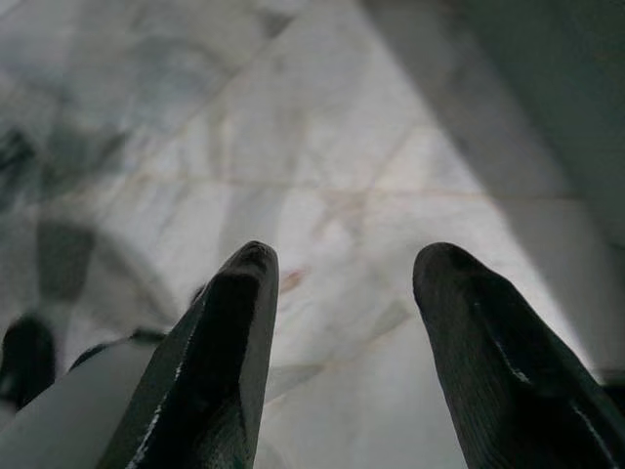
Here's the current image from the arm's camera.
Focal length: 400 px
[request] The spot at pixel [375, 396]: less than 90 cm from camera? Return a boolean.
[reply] True
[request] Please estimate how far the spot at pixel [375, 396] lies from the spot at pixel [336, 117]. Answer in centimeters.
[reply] The distance is about 45.5 cm.
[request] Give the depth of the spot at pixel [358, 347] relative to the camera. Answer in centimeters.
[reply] I'd estimate 64.1 cm.
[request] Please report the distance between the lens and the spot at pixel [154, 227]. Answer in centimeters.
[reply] Somewhere near 61.9 cm.
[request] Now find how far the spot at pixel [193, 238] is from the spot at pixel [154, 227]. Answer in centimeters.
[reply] Best guess: 6.3 cm.
